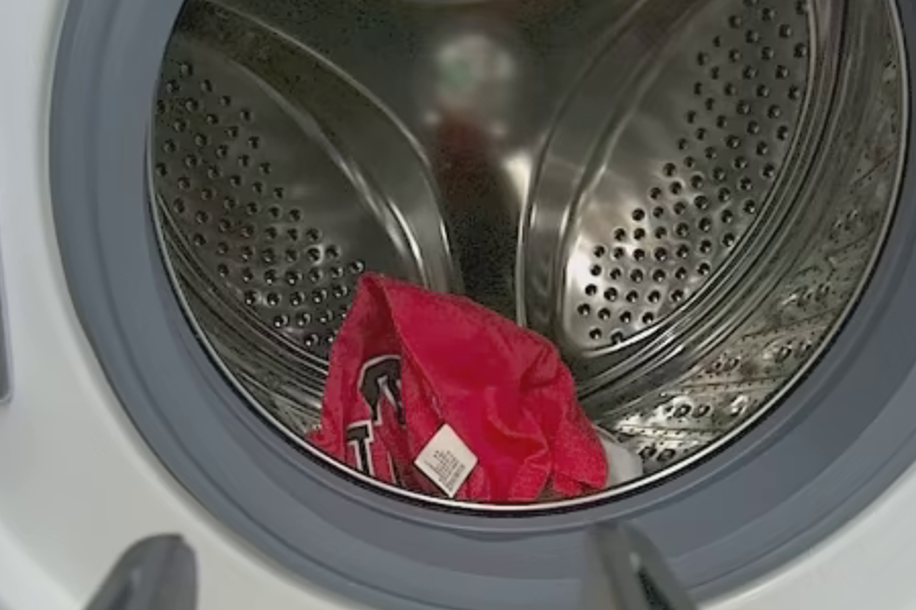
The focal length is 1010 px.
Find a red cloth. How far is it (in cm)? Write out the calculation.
Pixel: (431, 362)
Edge pixels: (332, 364), (599, 440)
Size in the image = √((599 − 332)² + (440 − 364)²) = 278 px
Actual size ≈ 14.1 cm
Distance = focal length × actual size / size in the image = 1010 × 14.1 / 278 = 51.2 cm
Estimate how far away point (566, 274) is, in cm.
68.0
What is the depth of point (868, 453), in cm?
36.7
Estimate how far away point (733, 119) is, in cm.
63.7
